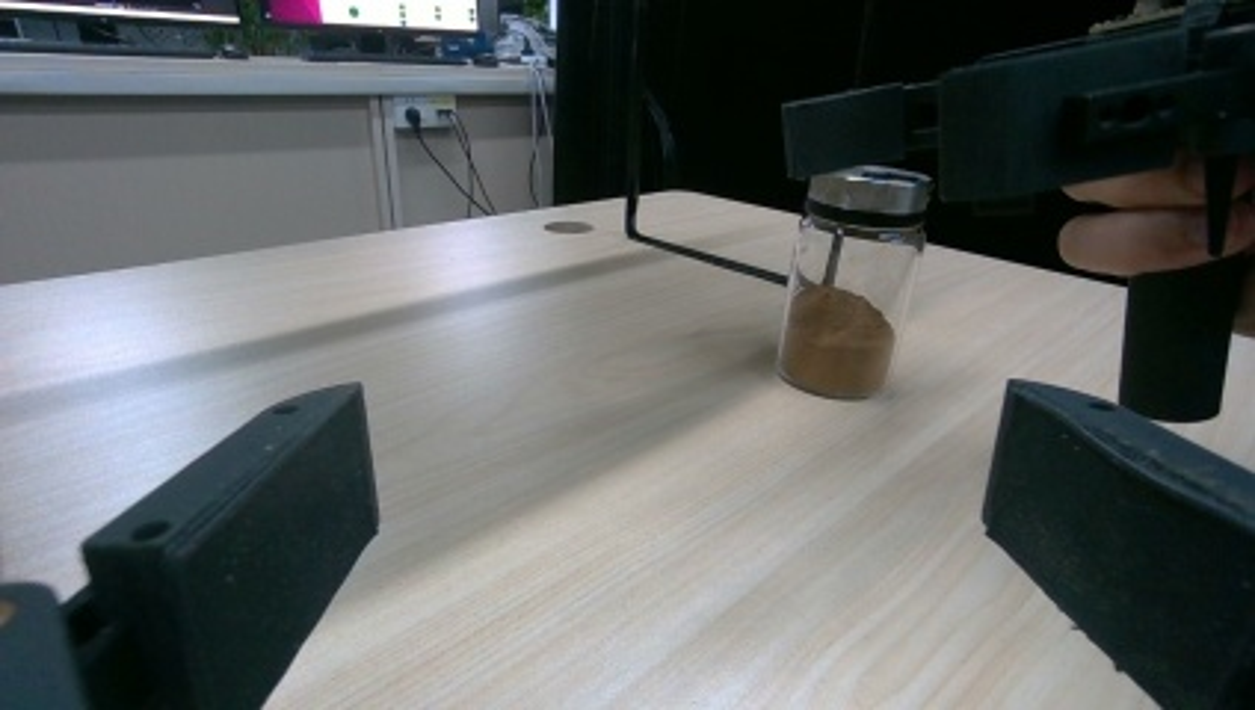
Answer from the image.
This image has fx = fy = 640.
Q: I'm curious how wide the brown spice jar is. Answer in inches. Round it.
A: Close to 2 inches.
Q: At what distance from the camera does the brown spice jar appear? Answer in inches. Round it.
A: Approximately 12 inches.
